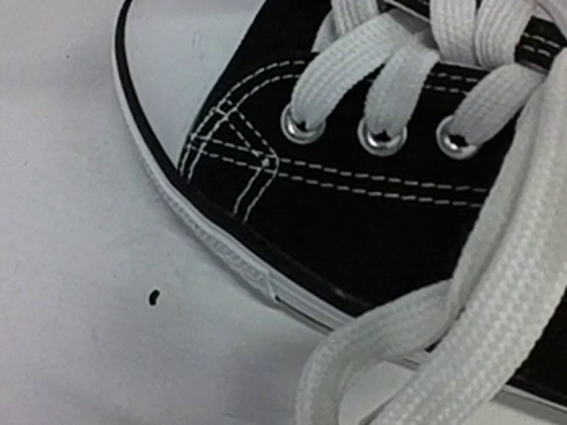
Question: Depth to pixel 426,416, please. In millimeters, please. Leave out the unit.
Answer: 72

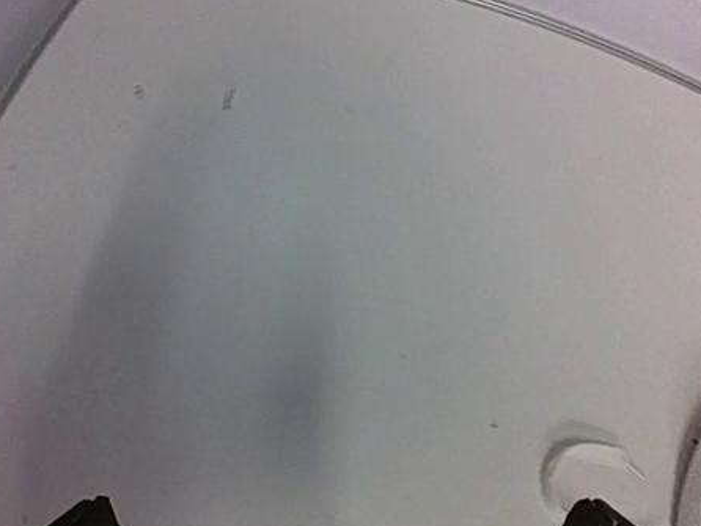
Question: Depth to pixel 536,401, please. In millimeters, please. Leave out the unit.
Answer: 285

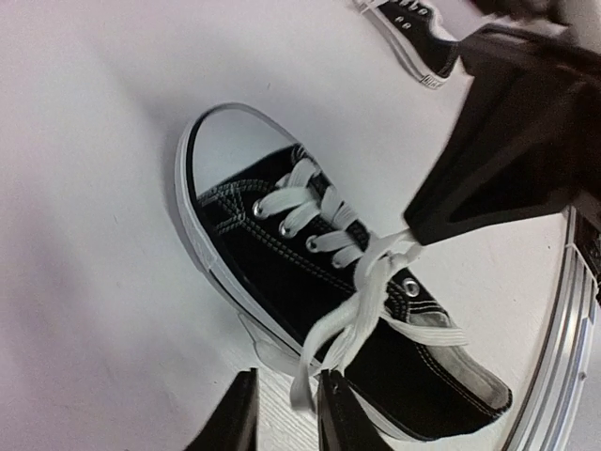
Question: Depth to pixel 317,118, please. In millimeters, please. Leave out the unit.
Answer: 263

